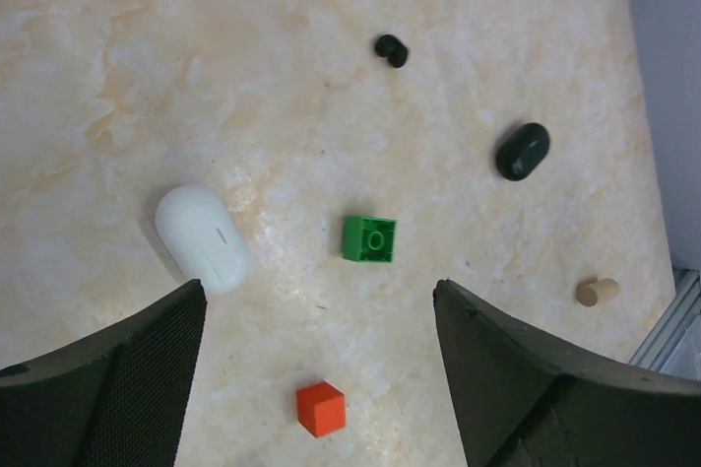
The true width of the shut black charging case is 0.039 meters.
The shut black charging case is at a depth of 0.383 meters.
